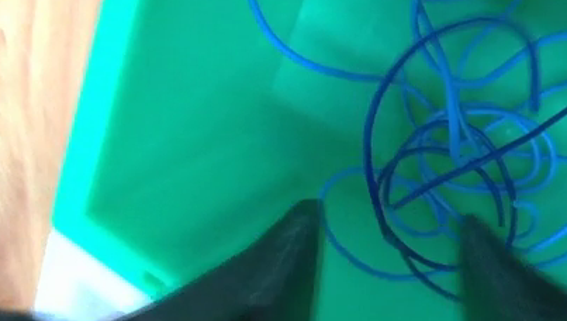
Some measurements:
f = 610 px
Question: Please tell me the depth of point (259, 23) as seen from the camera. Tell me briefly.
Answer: I'd say 18.1 centimeters.

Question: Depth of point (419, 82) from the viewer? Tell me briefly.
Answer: Estimated at 18.9 centimeters.

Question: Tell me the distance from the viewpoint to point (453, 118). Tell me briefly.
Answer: That's 18.2 centimeters.

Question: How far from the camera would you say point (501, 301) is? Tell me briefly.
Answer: About 8.4 centimeters from the camera.

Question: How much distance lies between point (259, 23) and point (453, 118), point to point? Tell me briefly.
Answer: approx 6.5 centimeters

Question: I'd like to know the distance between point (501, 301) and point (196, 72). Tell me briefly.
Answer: Looks like 11.0 centimeters.

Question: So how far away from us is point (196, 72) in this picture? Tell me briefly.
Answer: I'd say 16.9 centimeters.

